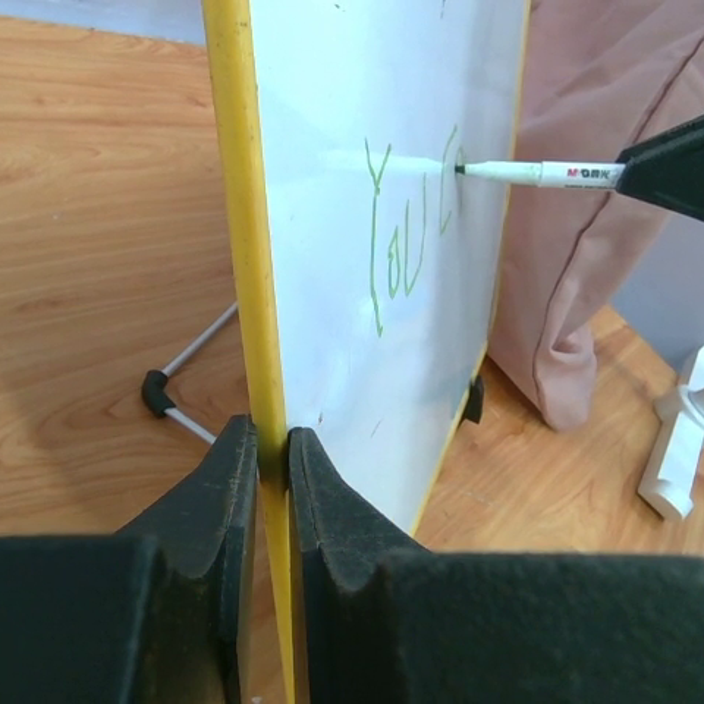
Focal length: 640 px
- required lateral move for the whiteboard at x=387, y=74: right
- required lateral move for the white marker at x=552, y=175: right
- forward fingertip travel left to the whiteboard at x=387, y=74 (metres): 0.074
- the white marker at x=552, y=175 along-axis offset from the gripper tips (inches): 5.3
